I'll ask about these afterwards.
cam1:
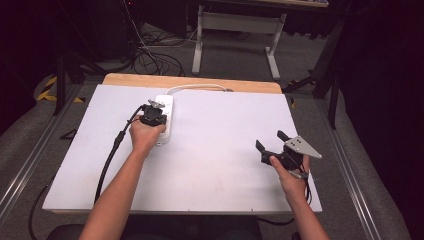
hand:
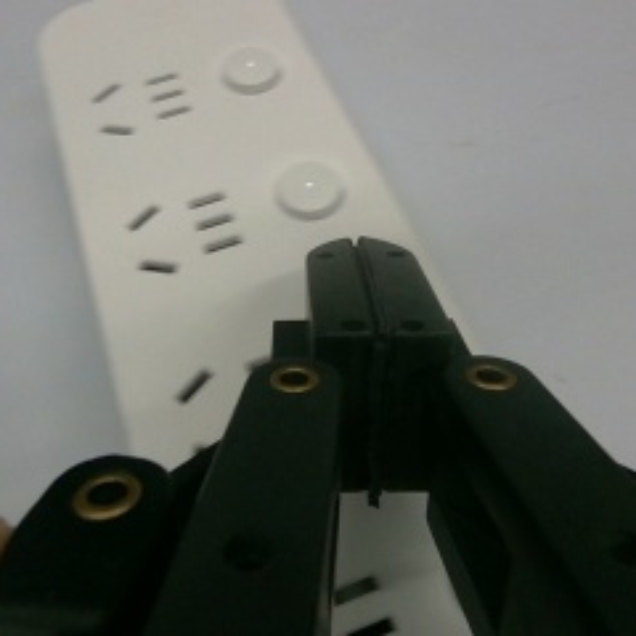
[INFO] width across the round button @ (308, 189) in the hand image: 1.5 centimeters.
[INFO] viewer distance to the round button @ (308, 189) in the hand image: 13.3 centimeters.
